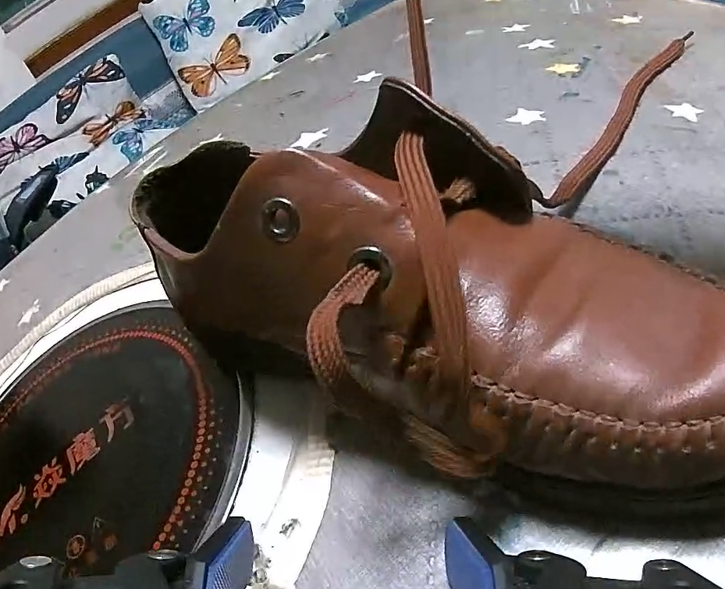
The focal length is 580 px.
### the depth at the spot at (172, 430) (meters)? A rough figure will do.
0.24

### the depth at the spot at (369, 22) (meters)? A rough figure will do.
0.60

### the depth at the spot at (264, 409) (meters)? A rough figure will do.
0.23

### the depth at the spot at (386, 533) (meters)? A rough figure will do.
0.17

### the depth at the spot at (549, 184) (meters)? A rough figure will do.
0.27

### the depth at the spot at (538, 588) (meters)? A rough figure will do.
0.08

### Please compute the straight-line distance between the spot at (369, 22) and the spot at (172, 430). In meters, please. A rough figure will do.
0.52

